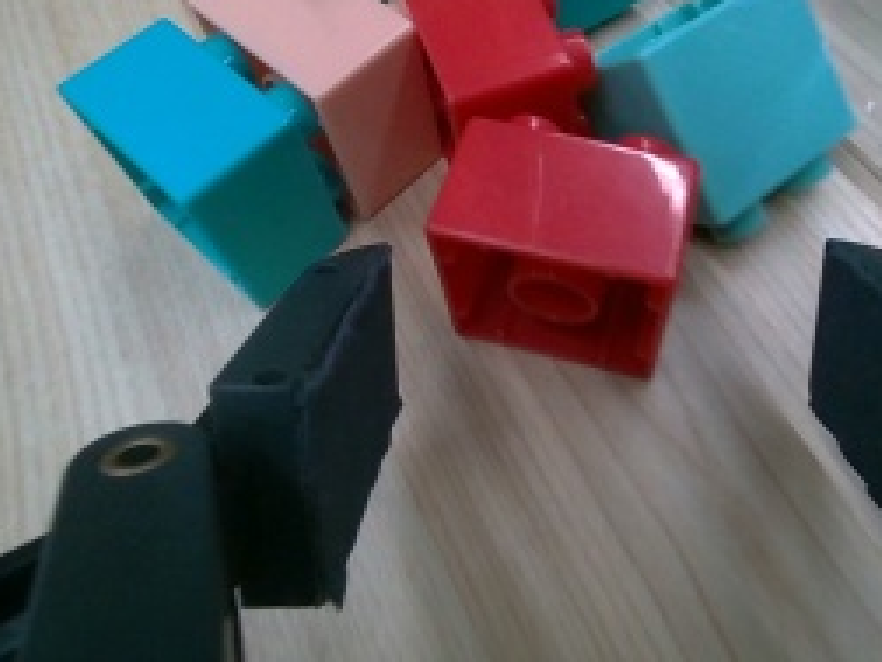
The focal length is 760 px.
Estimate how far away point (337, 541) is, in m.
0.070
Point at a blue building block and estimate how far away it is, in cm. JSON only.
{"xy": [204, 138], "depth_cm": 10.2}
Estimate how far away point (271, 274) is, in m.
0.120
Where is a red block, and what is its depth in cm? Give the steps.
Pixel: (561, 218)
Edges: (435, 208), (680, 267)
Size in the image = sqrt((680 - 435)^2 + (267 - 208)^2) = 252 px
True size ≈ 3.1 cm
Distance from the camera = focal length * true size / size in the image = 760 * 3.1 / 252 = 9.3 cm
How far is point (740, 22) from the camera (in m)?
0.114
